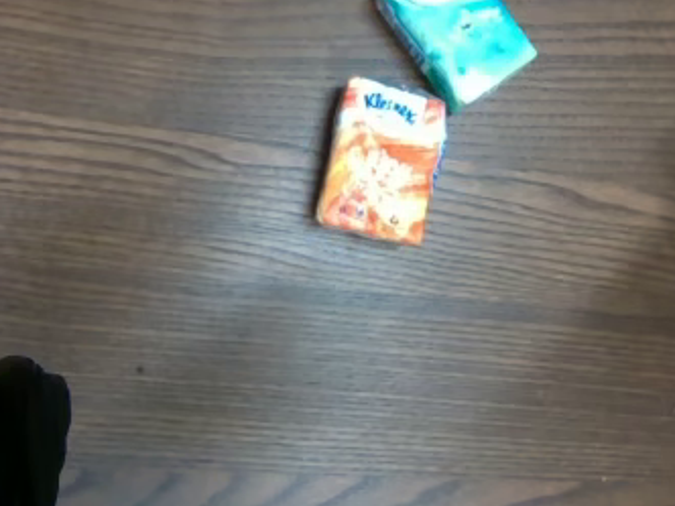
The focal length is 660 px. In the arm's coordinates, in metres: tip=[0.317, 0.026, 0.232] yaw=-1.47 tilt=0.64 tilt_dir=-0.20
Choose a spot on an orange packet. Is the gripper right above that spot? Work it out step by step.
Orange packet: at (389, 137)
Where the gripper would land: (260, 305)
Gap right in the picture ≈ 0.056 m
Gap up in the picture ≈ 0.082 m
Picture right, in the arm's axes = (cos(yaw), sin(yaw)) = (cos(-1.47), sin(-1.47)) = (0.101, -0.995)
Picture up, in the arm's axes = (-sin(yaw), cos(yaw)) = (0.995, 0.101)
Move = gap right · picture right + gap up · picture up = 0.056 · (0.101, -0.995) + 0.082 · (0.995, 0.101) = (0.087, -0.047) m
New position = tip + move = (0.317, 0.026) + (0.087, -0.047) = (0.404, -0.021) m
Distance to move = √(0.087² + (-0.047)²) = 0.099 m
Lined up (within 0.02 m)? 0.099 ≥ 0.02, so no
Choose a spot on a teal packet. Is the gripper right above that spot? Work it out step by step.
Teal packet: at (442, 9)
Where the gripper would land: (260, 305)
Gap right in the picture ≈ 0.084 m
Gap up in the picture ≈ 0.150 m
Picture right, in the arm's axes = (cos(yaw), sin(yaw)) = (cos(-1.47), sin(-1.47)) = (0.101, -0.995)
Picture up, in the arm's axes = (-sin(yaw), cos(yaw)) = (0.995, 0.101)
Move = gap right · picture right + gap up · picture up = 0.084 · (0.101, -0.995) + 0.150 · (0.995, 0.101) = (0.158, -0.068) m
New position = tip + move = (0.317, 0.026) + (0.158, -0.068) = (0.475, -0.042) m
Distance to move = √(0.158² + (-0.068)²) = 0.172 m
Lined up (within 0.02 m)? 0.172 ≥ 0.02, so no
